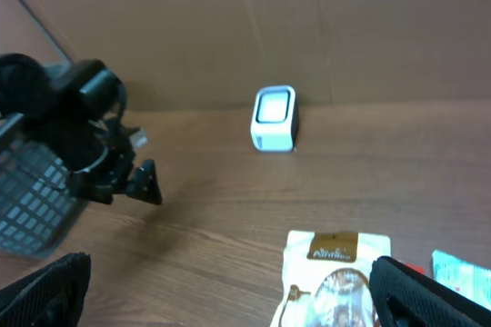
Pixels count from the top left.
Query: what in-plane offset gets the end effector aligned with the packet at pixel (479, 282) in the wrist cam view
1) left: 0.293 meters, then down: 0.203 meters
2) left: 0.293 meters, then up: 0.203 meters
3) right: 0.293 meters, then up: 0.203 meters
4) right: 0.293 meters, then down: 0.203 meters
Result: 4
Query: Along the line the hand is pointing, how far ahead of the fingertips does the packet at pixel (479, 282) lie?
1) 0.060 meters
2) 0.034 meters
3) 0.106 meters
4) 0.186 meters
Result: 4
